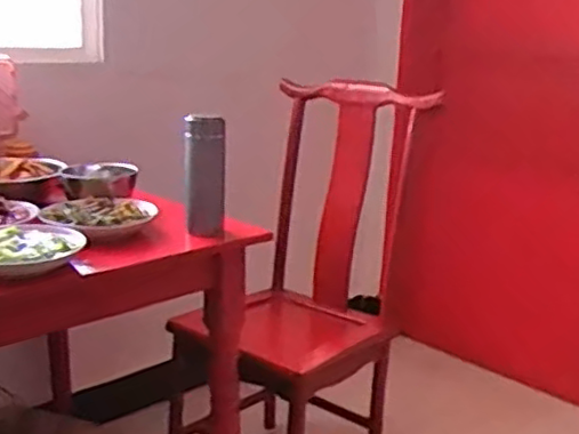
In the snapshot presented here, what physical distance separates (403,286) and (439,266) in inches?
6.18

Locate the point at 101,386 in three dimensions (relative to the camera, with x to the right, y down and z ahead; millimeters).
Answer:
(-512, 461, 2001)

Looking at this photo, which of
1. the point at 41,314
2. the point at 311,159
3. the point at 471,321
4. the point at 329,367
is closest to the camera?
the point at 41,314

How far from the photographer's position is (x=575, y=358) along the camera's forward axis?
2545 mm

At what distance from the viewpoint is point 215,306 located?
1.240 meters

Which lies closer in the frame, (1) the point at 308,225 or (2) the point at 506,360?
(1) the point at 308,225

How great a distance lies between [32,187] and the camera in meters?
1.291

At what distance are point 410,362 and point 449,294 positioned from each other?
0.324m

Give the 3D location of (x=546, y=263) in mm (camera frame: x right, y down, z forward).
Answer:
(880, 158, 2562)

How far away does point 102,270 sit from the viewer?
1082 mm

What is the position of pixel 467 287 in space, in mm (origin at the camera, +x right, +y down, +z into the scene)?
(608, 240, 2546)

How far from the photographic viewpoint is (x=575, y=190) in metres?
2.423

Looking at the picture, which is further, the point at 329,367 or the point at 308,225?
the point at 308,225

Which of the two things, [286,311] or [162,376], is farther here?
[162,376]

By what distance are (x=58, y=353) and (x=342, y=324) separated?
2.390 ft

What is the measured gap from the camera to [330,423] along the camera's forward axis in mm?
2224

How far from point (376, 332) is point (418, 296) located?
808mm

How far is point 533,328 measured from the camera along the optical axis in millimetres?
2573

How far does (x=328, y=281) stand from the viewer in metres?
2.022

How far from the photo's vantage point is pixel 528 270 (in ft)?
8.429

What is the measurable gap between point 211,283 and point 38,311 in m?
0.297

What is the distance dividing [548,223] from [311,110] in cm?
115.6

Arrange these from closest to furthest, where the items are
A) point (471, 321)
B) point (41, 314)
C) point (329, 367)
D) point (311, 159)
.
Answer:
1. point (41, 314)
2. point (329, 367)
3. point (311, 159)
4. point (471, 321)
